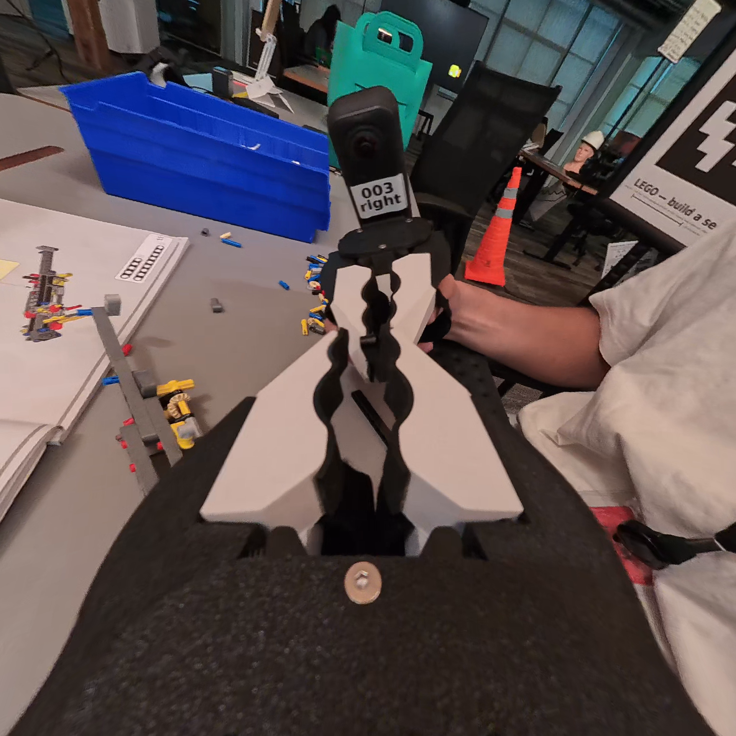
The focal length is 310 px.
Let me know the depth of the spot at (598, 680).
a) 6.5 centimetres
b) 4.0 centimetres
b)
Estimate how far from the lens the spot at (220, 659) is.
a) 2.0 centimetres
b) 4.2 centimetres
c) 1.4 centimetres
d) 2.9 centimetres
b)
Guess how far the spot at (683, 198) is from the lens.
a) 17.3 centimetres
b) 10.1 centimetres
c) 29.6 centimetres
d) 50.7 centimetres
d)
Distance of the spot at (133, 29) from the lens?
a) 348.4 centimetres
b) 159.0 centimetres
a)
